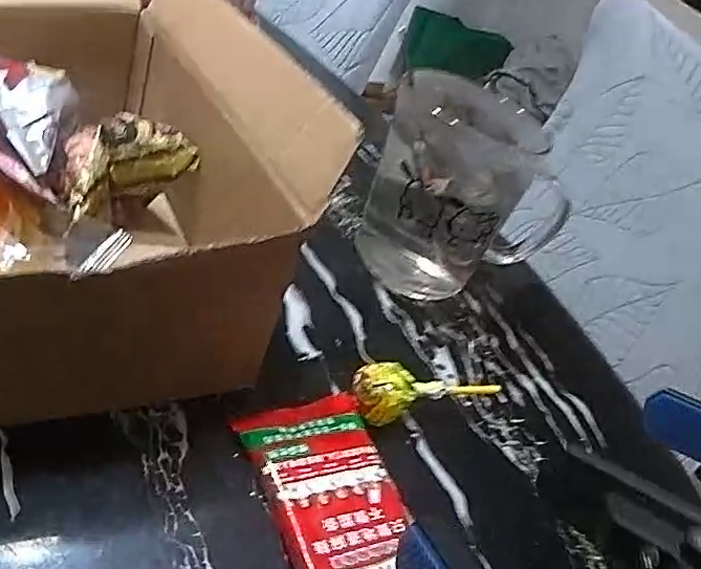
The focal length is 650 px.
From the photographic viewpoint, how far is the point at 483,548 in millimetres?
257

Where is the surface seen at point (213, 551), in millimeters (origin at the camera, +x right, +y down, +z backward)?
(-46, 96, -213)

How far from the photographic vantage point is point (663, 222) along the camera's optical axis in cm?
66.2

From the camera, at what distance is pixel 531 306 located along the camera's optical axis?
1.360ft

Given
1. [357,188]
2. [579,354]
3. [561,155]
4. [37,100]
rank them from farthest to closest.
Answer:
[561,155]
[357,188]
[579,354]
[37,100]

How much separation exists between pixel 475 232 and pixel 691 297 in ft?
1.410

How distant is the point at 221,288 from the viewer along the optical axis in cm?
22.0

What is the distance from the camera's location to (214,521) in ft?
0.729

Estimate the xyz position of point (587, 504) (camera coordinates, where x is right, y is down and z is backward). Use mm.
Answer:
(60, 50, -143)

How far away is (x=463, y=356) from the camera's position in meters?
0.349

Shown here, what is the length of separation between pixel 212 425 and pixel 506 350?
7.36 inches

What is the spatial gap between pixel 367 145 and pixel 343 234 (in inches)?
5.53

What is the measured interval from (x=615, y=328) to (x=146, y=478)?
0.584 meters

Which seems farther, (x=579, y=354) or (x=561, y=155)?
(x=561, y=155)

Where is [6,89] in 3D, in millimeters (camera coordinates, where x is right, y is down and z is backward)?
(-150, -93, -254)

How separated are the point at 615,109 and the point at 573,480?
667mm

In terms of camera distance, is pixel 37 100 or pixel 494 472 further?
pixel 494 472

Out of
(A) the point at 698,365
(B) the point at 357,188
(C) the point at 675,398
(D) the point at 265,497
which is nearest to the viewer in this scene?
(C) the point at 675,398

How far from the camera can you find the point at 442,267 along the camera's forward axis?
1.162ft

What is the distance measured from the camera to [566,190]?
73.4 cm

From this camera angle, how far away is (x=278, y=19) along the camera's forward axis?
0.765 m

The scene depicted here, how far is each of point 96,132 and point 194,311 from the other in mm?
127

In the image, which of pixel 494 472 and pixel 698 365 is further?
pixel 698 365
